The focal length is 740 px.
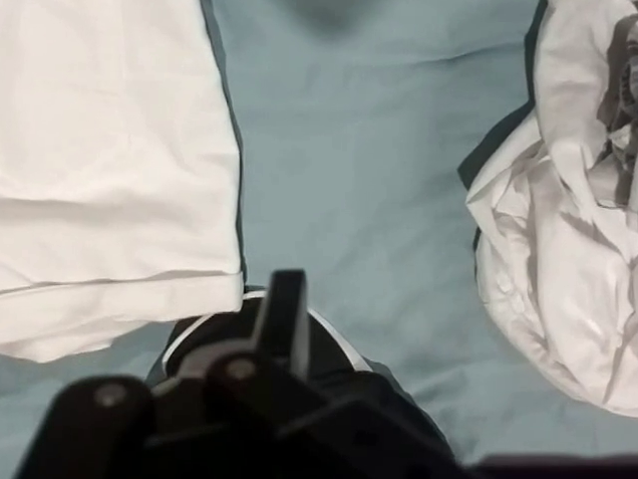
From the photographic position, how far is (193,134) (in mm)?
477

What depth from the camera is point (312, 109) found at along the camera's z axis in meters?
0.498

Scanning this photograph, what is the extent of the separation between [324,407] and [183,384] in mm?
31

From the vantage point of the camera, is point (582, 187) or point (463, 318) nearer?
point (582, 187)

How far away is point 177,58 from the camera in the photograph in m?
0.458

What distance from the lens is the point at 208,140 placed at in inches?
18.84

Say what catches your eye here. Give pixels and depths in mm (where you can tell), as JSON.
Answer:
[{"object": "folded white garment", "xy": [46, 115], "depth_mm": 481}, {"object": "black cap", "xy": [226, 333]}]

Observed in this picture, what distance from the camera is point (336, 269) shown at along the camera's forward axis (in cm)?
53.3

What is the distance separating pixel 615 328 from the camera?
1.473ft

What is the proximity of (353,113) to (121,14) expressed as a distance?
15.8 centimetres

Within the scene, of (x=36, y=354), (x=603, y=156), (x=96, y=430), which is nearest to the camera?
(x=96, y=430)

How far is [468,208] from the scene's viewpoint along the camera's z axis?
1.518 feet

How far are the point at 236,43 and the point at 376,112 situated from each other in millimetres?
103

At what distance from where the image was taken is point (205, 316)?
52.6 centimetres

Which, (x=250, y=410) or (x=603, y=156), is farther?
(x=603, y=156)

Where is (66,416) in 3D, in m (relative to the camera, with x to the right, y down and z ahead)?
(-0.035, 0.025, 0.107)

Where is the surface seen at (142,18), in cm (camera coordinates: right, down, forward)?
(-10.6, -13.4, 45.4)

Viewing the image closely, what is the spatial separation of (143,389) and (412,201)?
0.413 meters
